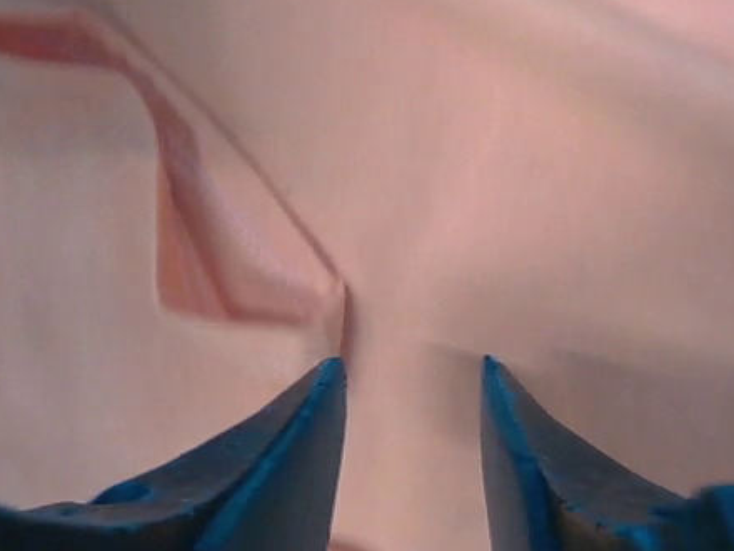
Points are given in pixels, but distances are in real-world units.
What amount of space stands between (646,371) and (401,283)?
0.068 metres

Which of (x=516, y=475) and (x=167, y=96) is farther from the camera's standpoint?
(x=167, y=96)

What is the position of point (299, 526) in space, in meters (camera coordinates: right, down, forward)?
(-0.010, 0.039, 0.102)

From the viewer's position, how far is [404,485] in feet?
0.610

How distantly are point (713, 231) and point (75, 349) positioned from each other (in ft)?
0.636

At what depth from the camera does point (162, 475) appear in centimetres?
8.6

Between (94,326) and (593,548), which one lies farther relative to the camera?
(94,326)

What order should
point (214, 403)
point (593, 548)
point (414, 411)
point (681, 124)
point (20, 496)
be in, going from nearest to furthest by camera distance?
point (593, 548) → point (681, 124) → point (414, 411) → point (214, 403) → point (20, 496)

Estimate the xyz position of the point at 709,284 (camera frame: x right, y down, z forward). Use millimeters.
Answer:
(83, 2, 152)

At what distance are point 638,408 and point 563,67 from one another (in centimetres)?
8.8

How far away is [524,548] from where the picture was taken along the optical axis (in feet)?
0.238

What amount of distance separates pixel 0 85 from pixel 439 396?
16.8cm

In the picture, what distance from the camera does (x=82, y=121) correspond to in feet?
0.687

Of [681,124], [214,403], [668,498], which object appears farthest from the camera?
[214,403]

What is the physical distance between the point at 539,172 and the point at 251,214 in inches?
3.25

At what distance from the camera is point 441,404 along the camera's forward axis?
0.179 m

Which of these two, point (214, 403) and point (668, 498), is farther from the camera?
point (214, 403)

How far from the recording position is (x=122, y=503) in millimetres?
72

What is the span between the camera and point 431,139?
0.172 meters

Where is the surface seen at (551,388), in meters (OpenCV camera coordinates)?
(0.049, 0.030, 0.168)

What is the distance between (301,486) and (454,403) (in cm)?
8.3

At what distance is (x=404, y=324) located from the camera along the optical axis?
0.180 meters

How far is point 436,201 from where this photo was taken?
6.83 inches
